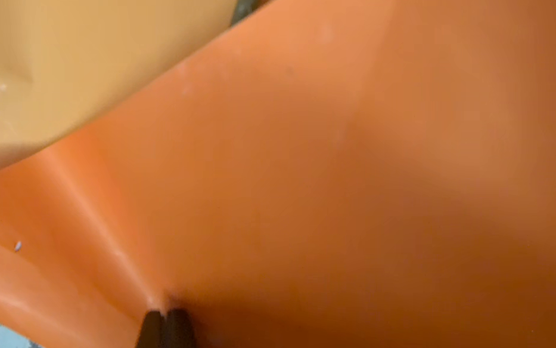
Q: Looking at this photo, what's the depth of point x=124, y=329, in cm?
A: 10.4 cm or so.
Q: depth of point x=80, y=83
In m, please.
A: I'd estimate 0.079 m.
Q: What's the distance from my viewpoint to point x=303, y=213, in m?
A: It's 0.080 m away.
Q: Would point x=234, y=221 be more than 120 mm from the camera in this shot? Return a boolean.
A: False
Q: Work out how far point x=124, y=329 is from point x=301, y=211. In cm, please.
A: roughly 5.9 cm
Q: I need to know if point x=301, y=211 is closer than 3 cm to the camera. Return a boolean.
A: False
